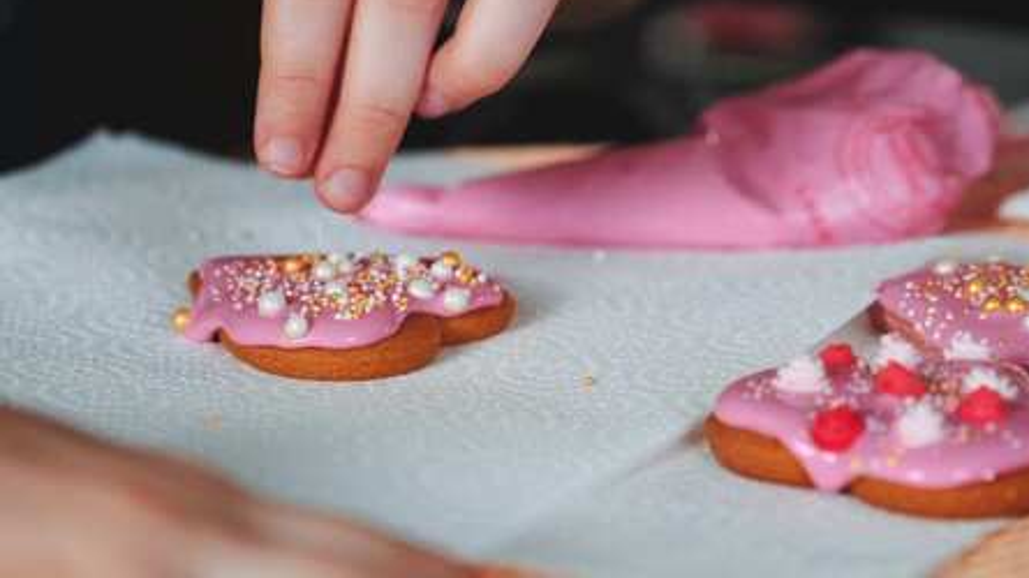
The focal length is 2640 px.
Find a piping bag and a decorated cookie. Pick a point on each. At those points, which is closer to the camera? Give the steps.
Piping bag: at (745, 172), depth ≈ 66.9 cm
Decorated cookie: at (900, 433), depth ≈ 49.3 cm
Depths: 49.3 < 66.9
Closer to the camera: decorated cookie
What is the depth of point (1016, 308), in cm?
55.4
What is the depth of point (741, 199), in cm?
65.6
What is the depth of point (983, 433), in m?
0.494
